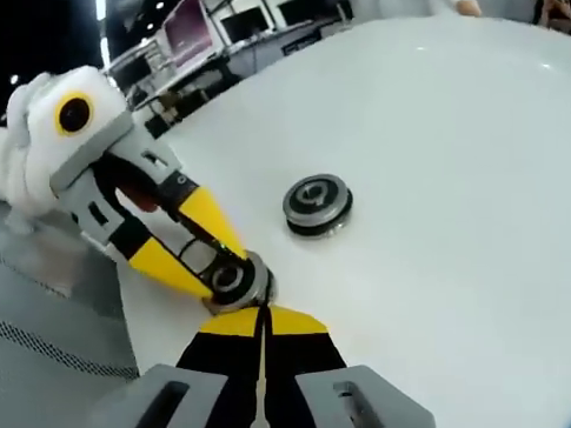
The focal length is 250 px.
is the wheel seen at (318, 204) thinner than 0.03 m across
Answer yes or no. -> no
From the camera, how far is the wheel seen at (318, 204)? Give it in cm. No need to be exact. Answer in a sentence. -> The camera is separated from the wheel seen at (318, 204) by 14 cm.
